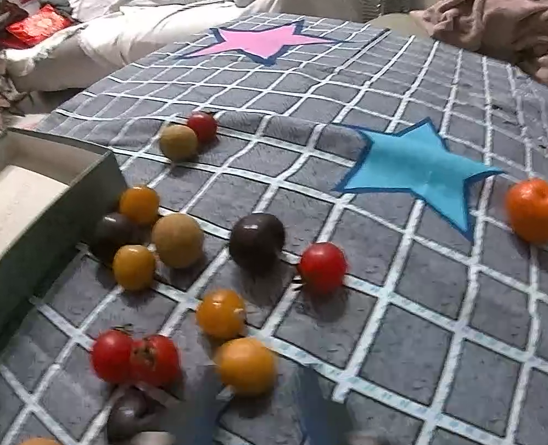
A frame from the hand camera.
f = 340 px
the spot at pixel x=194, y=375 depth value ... 123 mm
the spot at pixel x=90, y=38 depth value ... 1310 mm
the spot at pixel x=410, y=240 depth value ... 165 mm
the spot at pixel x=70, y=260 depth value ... 169 mm
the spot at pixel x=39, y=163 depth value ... 245 mm
